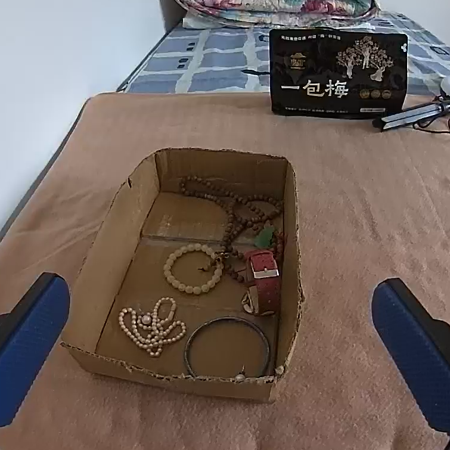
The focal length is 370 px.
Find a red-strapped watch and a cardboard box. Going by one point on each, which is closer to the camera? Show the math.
Red-strapped watch: at (263, 294), depth: about 28.2 cm
Cardboard box: at (151, 219), depth: about 42.0 cm
Compare the depths: 28.2 < 42.0
Closer: red-strapped watch
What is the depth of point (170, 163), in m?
0.441
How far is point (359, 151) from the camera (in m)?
0.528
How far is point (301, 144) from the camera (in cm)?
55.2
